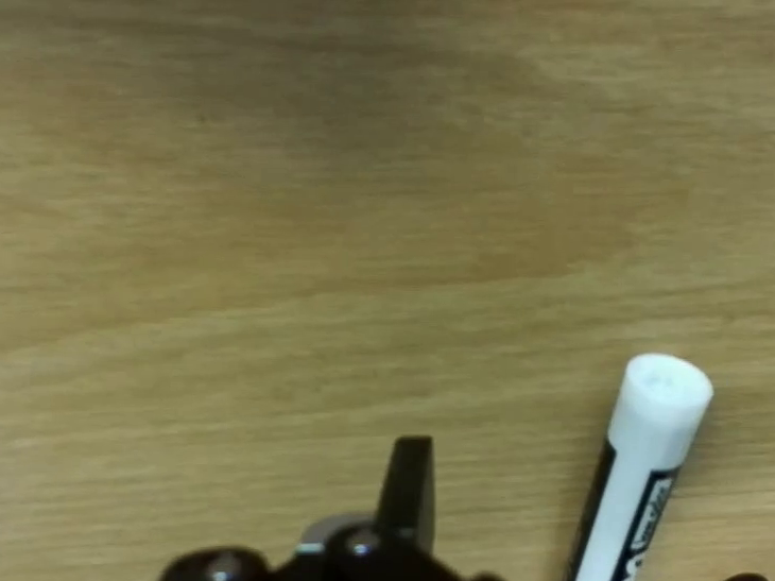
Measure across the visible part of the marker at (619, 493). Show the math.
Actual size ≈ 1.7 cm
Edge pixels: (592, 482), (662, 511)
Size in pixels = √((662 − 592)² + (511 − 482)²) = 76 px
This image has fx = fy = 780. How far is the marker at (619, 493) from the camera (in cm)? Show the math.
Depth = focal length × actual size ÷ size in pixels = 780 × 1.7 ÷ 76 = 17.4 cm
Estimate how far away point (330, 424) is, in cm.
17.7
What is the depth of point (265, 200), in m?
0.146
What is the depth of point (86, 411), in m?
0.170
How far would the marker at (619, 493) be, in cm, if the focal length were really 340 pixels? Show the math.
Depth = focal length × actual size ÷ size in pixels = 340 × 1.7 ÷ 76 = 7.6 cm
